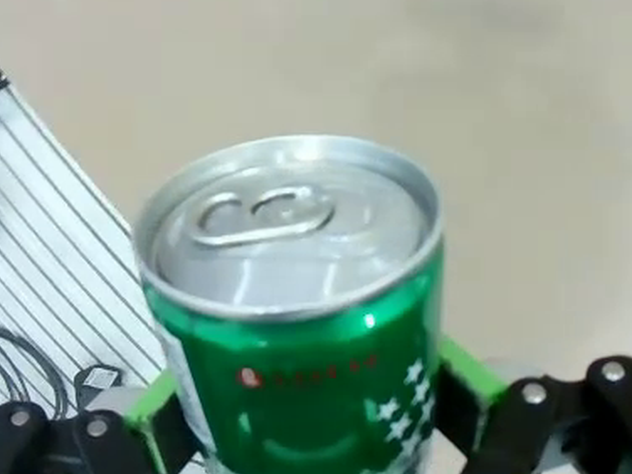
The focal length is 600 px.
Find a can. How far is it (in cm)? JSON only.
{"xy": [291, 249], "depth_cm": 9.8}
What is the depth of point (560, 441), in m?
0.096
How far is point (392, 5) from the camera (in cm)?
33.4
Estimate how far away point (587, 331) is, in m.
0.378
